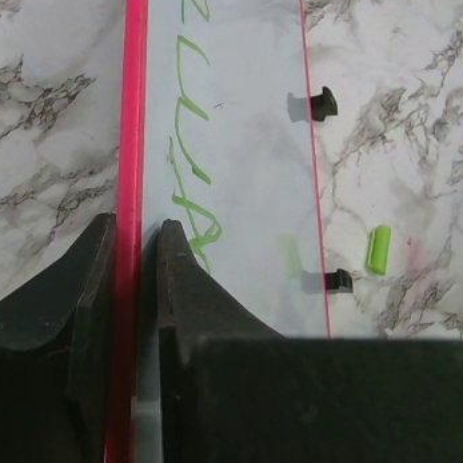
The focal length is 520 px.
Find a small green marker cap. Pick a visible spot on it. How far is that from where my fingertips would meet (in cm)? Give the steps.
Where the fingertips would meet: pixel (133, 235), depth: about 14.9 cm
Small green marker cap: pixel (379, 243), depth: about 43.2 cm
Forward = object depth - fingertip depth = 43.2 - 14.9 = 28.3 cm
Right of the fingertips: about 19.2 cm
Down from the fingertips: about 4.3 cm
Total distance = sqrt(forward^2 + right^2 + down^2) = sqrt(28.3^2 + 19.2^2 + 4.3^2) = 34.5 cm
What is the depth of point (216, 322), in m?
0.079
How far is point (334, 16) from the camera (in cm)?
50.9
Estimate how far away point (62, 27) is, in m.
0.412
